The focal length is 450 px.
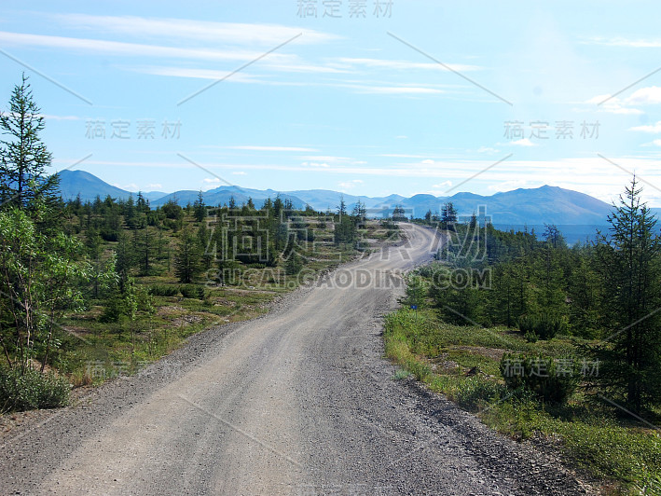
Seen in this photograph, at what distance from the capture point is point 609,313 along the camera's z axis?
1299cm

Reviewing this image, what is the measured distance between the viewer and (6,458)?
7032 mm

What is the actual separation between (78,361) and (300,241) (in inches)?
1851

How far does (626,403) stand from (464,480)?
9.04 metres

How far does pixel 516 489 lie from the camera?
6.11m

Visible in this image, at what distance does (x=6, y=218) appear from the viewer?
909 cm

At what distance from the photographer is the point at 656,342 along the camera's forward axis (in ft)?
39.7

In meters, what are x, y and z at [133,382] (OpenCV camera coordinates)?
(-5.09, 3.49, 11.80)

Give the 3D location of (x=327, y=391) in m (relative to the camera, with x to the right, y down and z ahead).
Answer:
(-0.07, 3.61, 11.31)

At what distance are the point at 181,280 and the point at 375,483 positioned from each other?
31.7 m

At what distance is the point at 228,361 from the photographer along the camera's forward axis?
14551mm

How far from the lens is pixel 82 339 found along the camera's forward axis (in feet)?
58.8

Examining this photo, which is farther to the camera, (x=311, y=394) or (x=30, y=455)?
(x=311, y=394)

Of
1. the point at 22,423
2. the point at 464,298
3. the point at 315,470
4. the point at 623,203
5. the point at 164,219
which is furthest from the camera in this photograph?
the point at 164,219

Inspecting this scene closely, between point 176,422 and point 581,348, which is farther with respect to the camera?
point 581,348

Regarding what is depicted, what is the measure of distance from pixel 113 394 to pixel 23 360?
201cm

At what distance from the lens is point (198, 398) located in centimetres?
1060

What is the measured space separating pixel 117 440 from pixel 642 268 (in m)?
13.6

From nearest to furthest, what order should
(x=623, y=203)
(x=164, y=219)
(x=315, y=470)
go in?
(x=315, y=470) < (x=623, y=203) < (x=164, y=219)

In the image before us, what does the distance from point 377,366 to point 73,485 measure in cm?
914

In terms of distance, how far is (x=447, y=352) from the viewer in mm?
17421

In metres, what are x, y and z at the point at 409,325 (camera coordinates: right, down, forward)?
(3.68, 3.62, 20.72)

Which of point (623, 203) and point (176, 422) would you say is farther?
point (623, 203)
